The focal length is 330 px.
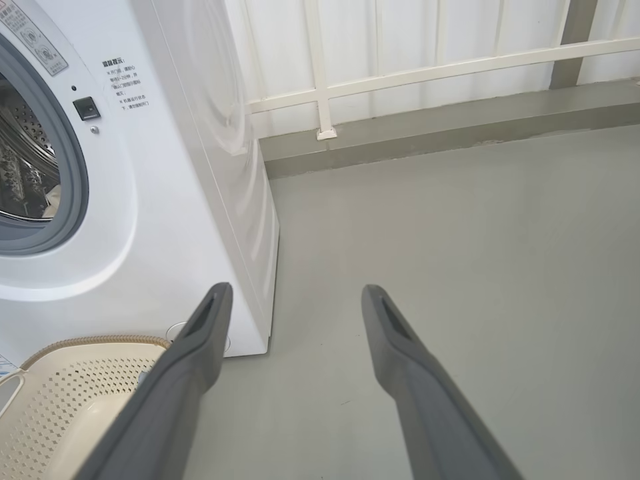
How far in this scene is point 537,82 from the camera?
3.898ft

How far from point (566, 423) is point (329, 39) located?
1.052 meters

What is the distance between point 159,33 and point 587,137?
118.0cm

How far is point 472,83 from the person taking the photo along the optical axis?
3.825ft

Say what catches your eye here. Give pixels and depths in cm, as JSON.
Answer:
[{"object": "white railing", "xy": [430, 73], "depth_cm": 105.9}]

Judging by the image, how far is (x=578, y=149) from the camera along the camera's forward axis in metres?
0.961

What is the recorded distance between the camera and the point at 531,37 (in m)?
1.040

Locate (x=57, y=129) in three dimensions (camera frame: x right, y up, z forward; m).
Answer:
(-0.285, 0.121, 0.322)

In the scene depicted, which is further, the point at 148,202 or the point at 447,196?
the point at 447,196

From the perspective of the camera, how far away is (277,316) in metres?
0.643

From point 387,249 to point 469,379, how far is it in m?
0.326

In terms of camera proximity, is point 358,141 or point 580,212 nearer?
point 580,212

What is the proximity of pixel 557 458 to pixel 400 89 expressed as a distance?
3.559 ft

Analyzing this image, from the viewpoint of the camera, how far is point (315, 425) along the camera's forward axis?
1.535 feet

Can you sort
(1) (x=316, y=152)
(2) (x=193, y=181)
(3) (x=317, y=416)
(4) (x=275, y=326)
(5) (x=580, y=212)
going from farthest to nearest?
1. (1) (x=316, y=152)
2. (5) (x=580, y=212)
3. (4) (x=275, y=326)
4. (3) (x=317, y=416)
5. (2) (x=193, y=181)

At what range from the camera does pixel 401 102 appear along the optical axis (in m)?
1.180

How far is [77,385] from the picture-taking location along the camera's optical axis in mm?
519

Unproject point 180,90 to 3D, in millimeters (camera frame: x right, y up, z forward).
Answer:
(-149, 161, 334)
